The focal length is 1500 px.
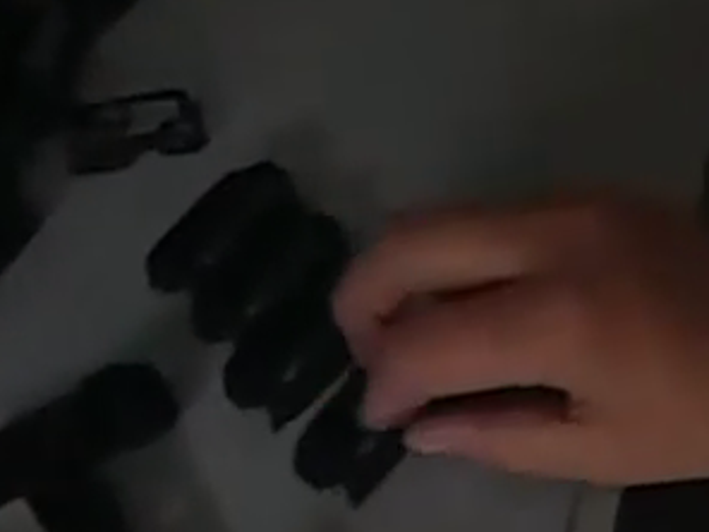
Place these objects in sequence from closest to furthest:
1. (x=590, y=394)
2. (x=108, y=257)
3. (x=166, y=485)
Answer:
1. (x=590, y=394)
2. (x=166, y=485)
3. (x=108, y=257)

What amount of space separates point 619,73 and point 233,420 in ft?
0.977

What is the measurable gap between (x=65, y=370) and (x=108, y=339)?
0.014 metres

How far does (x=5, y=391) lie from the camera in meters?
0.419

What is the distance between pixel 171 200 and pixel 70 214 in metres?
0.031

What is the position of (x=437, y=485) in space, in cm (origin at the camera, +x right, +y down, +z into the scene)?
(2.1, 5.6, 38.2)

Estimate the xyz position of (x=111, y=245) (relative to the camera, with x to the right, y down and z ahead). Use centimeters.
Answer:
(-7.0, -0.5, 44.6)

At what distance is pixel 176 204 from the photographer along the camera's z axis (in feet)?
1.470

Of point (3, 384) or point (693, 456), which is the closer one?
point (693, 456)

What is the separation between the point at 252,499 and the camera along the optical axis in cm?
38.8

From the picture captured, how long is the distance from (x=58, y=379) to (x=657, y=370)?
170 mm

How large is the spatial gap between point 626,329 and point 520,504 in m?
0.065

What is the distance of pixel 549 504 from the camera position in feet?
1.226

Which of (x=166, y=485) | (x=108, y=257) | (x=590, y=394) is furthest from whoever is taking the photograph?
(x=108, y=257)

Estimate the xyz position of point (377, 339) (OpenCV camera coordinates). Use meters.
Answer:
(0.006, 0.018, 0.367)

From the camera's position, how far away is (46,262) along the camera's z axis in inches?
17.62

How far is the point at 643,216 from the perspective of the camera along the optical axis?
1.175 ft

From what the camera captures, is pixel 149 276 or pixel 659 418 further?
pixel 149 276

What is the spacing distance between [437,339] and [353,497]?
0.059 m

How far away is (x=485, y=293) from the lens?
34.5 centimetres

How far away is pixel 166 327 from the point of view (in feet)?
1.369

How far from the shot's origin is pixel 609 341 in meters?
0.335
